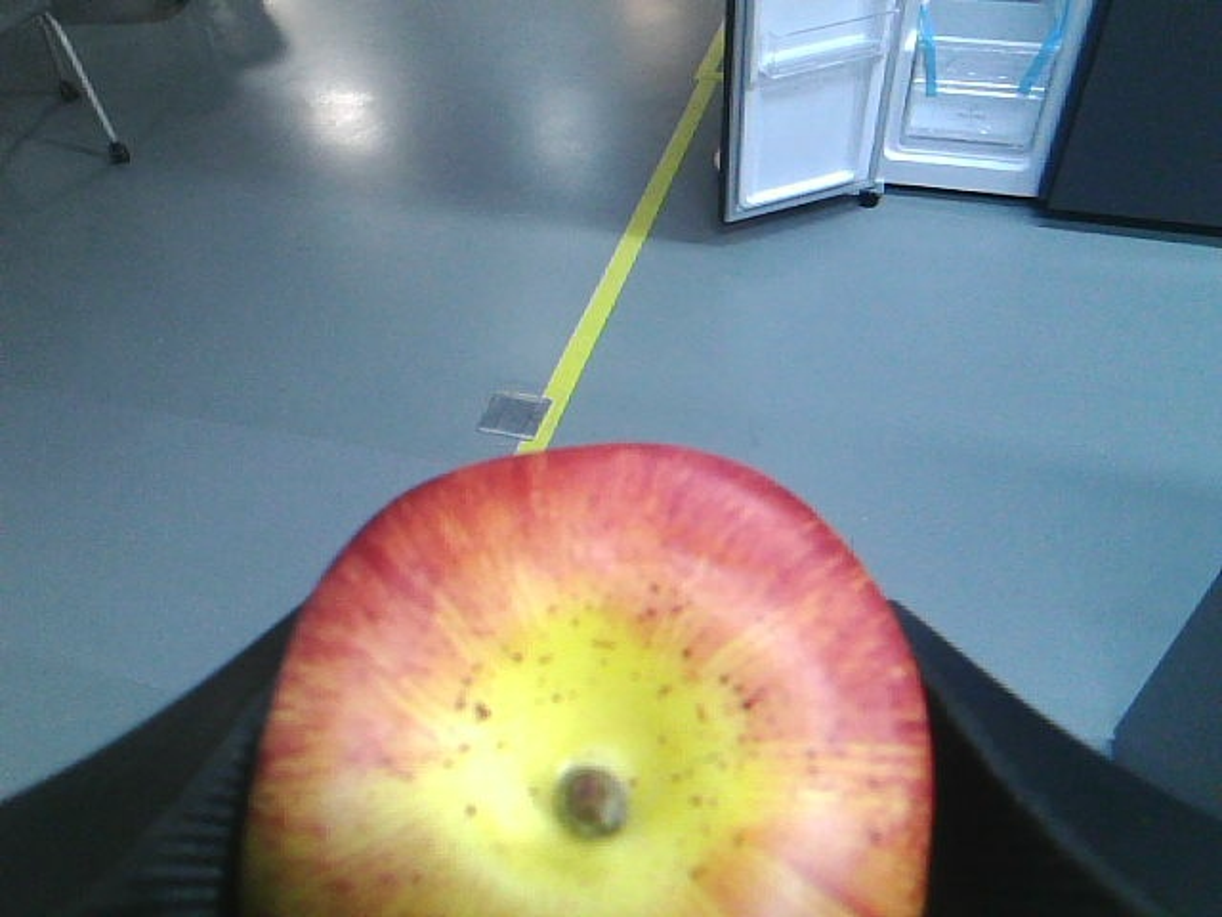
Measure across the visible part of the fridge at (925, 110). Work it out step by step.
Actual size ≈ 75.5 cm
Opposite edges: (724, 110), (1060, 110)
Size in the image = 1060 - 724 = 336 px
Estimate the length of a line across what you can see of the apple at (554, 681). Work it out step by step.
Actual size ≈ 6.0 cm
Opposite edges: (279, 681), (919, 681)
Size in the image = 919 - 279 = 640 px
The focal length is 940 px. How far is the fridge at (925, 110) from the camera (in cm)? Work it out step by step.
Distance = focal length × actual size / size in the image = 940 × 75.5 / 336 = 211.2 cm
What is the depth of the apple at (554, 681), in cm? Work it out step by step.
Distance = focal length × actual size / size in the image = 940 × 6.0 / 640 = 8.8 cm
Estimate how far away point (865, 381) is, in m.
1.830
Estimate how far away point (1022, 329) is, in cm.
190.8
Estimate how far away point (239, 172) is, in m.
2.575
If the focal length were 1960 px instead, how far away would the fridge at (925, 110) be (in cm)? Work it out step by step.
Distance = focal length × actual size / size in the image = 1960 × 75.5 / 336 = 440.4 cm
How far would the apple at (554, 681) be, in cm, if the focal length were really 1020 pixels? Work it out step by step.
Distance = focal length × actual size / size in the image = 1020 × 6.0 / 640 = 9.6 cm
